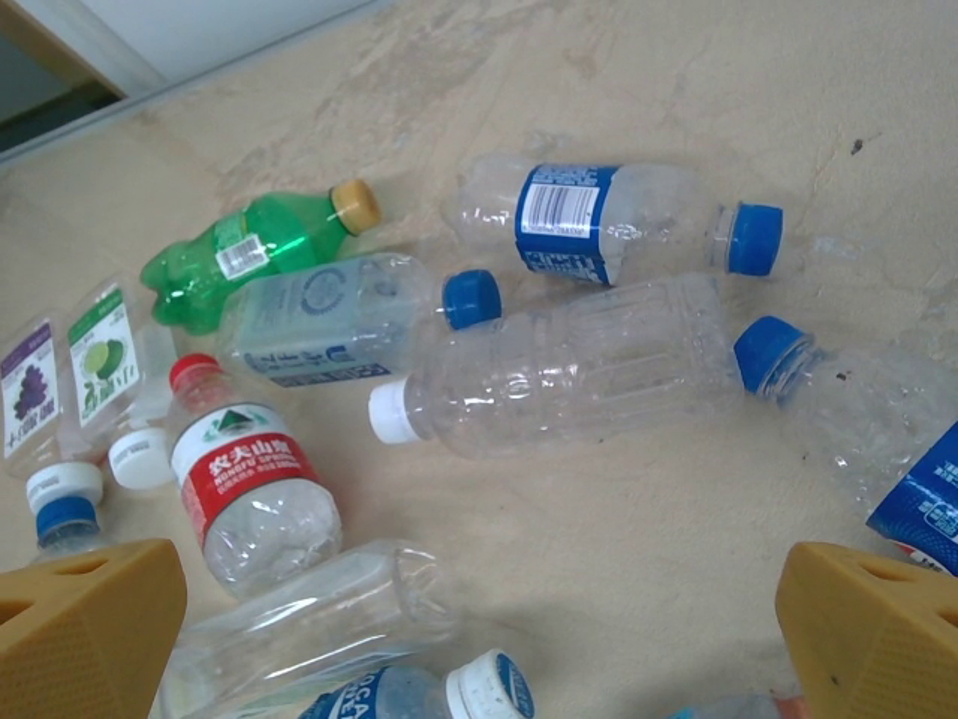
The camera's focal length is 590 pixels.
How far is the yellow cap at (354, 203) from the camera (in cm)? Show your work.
Actual size ≈ 2.9 cm
Edge pixels: (345, 183), (367, 229)
Apparent size = √((367 - 345)² + (229 - 183)²) = 51 px
Depth = focal length · actual size / apparent size = 590 · 2.9 / 51 = 33.5 cm
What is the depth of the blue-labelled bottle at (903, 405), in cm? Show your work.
Actual size ≈ 4.8 cm
Edge pixels: (831, 469), (945, 368)
Apparent size = √((945 - 831)² + (469 - 368)²) = 152 px
Depth = focal length · actual size / apparent size = 590 · 4.8 / 152 = 18.6 cm
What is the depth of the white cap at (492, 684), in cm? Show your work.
Actual size ≈ 3.1 cm
Edge pixels: (446, 684), (526, 684)
Apparent size = 526 - 446 = 80 px
Depth = focal length · actual size / apparent size = 590 · 3.1 / 80 = 22.9 cm
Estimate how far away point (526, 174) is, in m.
0.285
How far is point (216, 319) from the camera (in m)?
0.386
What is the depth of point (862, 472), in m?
0.189
